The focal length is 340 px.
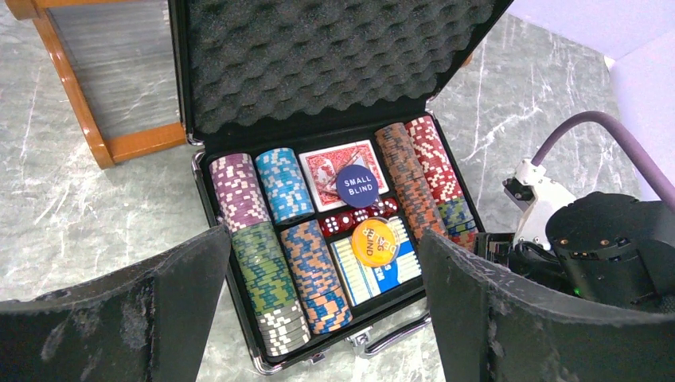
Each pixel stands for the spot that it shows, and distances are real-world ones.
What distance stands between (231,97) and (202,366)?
23.4cm

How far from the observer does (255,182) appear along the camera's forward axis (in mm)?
316

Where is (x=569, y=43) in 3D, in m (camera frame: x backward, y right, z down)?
(-0.694, 0.476, -0.306)

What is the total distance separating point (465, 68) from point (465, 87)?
35 mm

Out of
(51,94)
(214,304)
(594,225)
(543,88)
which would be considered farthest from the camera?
(543,88)

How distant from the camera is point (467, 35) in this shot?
357mm

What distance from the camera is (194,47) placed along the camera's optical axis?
23.0 centimetres

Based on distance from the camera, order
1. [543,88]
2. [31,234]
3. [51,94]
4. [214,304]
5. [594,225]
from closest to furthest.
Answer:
[214,304], [594,225], [31,234], [51,94], [543,88]

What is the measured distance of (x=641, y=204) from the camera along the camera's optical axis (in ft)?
0.664

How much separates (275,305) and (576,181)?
54.9 centimetres

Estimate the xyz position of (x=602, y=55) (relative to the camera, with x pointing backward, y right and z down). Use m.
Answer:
(-0.734, 0.574, -0.298)

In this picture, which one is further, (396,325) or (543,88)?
(543,88)

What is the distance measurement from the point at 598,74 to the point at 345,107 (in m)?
0.644

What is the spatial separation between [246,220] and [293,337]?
0.350 feet

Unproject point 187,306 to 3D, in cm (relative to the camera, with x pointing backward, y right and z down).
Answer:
(-10.9, -4.8, 3.6)

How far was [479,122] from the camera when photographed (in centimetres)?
52.1

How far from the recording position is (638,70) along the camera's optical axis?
28.28 inches

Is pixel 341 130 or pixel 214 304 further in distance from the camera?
pixel 341 130

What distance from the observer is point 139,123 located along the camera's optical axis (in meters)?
0.332

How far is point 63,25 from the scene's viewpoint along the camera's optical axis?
0.329 m

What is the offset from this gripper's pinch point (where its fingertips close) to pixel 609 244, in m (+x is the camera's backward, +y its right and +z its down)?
(-0.050, 0.166, 0.013)

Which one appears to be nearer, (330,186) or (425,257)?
(425,257)

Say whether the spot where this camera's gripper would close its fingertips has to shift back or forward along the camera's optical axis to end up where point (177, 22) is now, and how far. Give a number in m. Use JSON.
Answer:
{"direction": "forward", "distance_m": 0.057}

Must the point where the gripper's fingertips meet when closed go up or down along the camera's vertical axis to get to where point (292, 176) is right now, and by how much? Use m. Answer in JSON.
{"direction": "up", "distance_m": 0.033}

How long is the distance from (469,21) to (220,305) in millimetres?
362

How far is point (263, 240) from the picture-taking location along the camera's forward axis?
30.0 cm

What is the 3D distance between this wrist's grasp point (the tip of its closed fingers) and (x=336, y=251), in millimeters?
197
